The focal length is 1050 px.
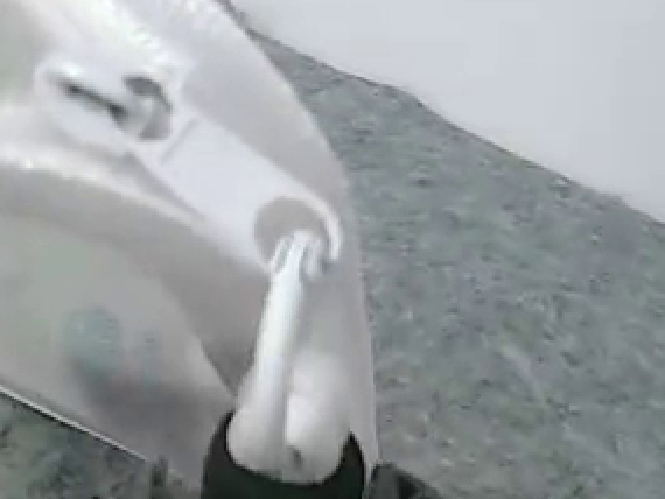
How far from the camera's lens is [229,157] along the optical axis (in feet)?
0.381

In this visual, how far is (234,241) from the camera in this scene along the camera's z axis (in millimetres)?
119

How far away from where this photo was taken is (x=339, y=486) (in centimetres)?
11.9

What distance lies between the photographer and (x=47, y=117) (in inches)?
4.56

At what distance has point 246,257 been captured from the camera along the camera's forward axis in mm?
119

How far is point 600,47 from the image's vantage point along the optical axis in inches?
16.66

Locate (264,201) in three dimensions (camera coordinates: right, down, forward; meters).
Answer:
(-0.008, -0.005, 0.117)

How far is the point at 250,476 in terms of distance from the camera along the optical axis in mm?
116

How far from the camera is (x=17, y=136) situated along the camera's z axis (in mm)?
116

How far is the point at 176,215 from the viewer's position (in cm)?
11.8
